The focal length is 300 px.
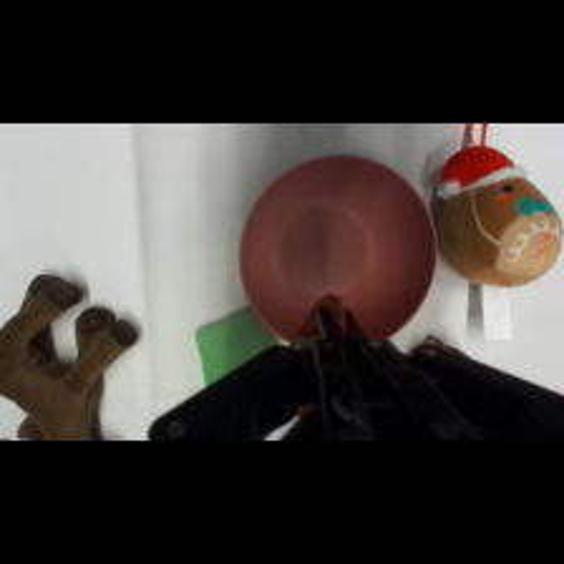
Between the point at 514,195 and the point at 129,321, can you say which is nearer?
the point at 514,195

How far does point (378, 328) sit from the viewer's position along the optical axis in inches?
11.49

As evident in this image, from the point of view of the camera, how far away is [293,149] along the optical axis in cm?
30.7

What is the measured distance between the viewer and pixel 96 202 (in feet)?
1.01

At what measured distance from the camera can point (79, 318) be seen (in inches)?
12.05

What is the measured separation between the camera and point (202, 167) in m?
0.31

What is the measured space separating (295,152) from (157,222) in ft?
0.52

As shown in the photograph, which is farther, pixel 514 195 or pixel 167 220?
pixel 167 220

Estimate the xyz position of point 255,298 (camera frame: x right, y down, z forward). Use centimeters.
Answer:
(-2.6, 1.2, 28.4)

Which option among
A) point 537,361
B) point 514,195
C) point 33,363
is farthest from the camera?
point 537,361

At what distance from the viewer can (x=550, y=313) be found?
346 millimetres

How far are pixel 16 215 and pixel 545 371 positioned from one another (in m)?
0.60

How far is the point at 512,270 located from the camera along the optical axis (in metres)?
0.26

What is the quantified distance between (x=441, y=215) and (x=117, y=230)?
1.072ft

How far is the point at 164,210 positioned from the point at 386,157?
0.23m

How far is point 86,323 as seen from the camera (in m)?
0.30

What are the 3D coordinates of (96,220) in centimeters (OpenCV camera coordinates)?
(-19.0, -6.7, 31.0)

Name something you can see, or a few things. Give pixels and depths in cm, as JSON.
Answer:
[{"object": "pink bowl", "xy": [338, 242], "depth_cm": 32.2}]
